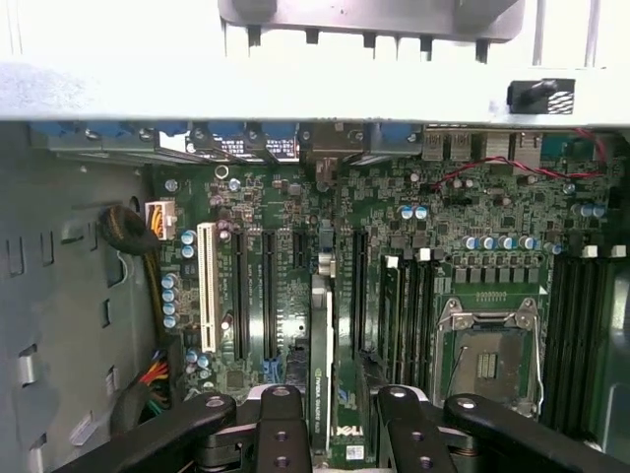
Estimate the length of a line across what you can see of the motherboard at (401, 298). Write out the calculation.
Real span ~ 31.2 cm
Edges: (165, 326), (607, 275)
Span in the image = sqrt((607 - 165)**2 + (326 - 275)**2) = 445 px
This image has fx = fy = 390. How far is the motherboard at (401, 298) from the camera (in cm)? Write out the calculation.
Distance from the camera = focal length * real span / span in the image = 390 * 31.2 / 445 = 27.3 cm
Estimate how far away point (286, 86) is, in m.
0.107
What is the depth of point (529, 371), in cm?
28.4
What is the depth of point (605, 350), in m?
0.283
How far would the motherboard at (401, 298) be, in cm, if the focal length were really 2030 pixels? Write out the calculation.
Distance from the camera = focal length * real span / span in the image = 2030 * 31.2 / 445 = 142.3 cm
